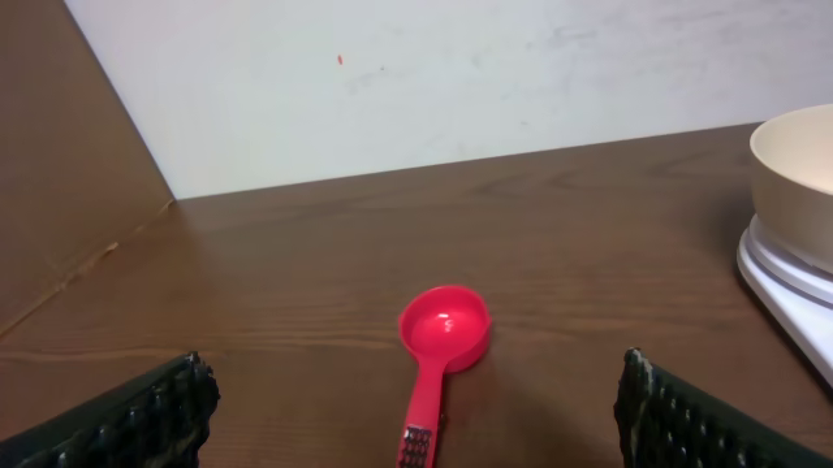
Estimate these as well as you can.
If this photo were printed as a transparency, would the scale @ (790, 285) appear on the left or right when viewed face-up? right
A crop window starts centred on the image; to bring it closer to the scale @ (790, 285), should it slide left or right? right
